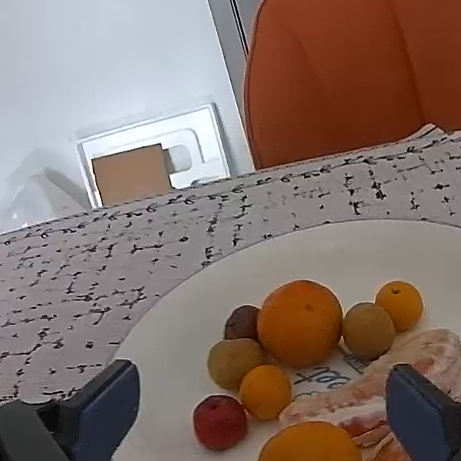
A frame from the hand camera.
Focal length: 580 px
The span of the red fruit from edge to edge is 0.9 inches.
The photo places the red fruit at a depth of 9.4 inches.
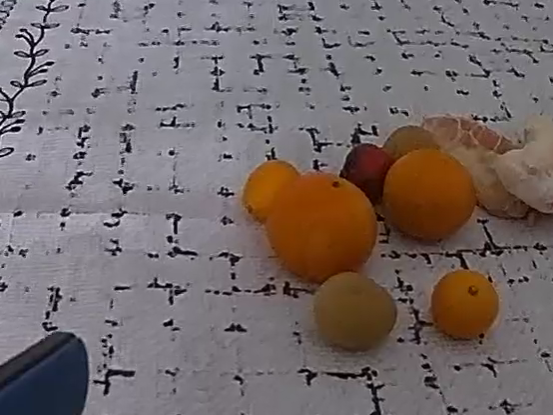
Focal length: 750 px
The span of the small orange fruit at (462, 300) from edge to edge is 1.0 inches.
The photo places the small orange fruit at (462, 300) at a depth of 10.2 inches.
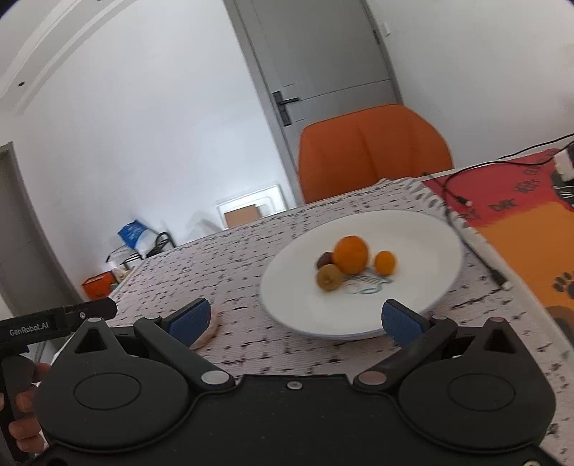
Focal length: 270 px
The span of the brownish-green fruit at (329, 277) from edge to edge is 1.0 inches.
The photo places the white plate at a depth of 10.2 inches.
